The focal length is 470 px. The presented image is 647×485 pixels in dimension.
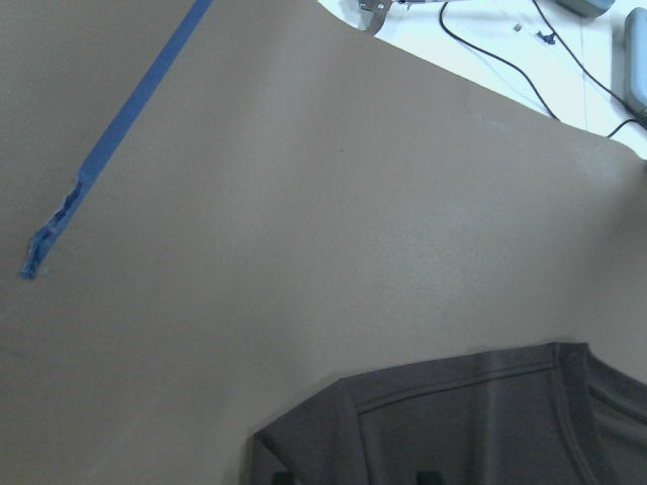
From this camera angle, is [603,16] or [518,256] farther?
[603,16]

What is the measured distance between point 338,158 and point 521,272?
0.14m

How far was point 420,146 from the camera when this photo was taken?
0.32 meters

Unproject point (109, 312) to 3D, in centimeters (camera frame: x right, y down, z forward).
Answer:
(-9.8, 3.1, 21.5)

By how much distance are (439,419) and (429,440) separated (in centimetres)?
1.2

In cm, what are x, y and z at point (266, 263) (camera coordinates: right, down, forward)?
(-3.0, 1.0, 24.9)

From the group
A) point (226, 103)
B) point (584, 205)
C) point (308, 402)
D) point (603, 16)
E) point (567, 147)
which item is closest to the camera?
point (308, 402)

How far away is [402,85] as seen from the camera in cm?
34.2

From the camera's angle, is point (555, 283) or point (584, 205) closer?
point (555, 283)

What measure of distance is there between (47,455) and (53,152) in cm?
14.5

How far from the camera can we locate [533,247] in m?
0.31

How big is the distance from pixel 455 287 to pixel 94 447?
0.20 meters

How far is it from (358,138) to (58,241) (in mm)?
184

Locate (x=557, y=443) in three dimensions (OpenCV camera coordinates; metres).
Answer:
(0.126, 0.107, 0.254)

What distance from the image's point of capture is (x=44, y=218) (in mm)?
224

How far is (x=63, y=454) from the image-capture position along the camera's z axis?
0.19 meters

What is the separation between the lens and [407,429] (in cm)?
23.2

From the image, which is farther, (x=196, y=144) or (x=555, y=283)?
(x=555, y=283)

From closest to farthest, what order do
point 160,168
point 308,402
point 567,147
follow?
point 308,402, point 160,168, point 567,147

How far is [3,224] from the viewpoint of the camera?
0.22m

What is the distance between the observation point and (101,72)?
27.0cm

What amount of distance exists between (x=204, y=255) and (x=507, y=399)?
18.0cm

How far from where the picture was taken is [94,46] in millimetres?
276
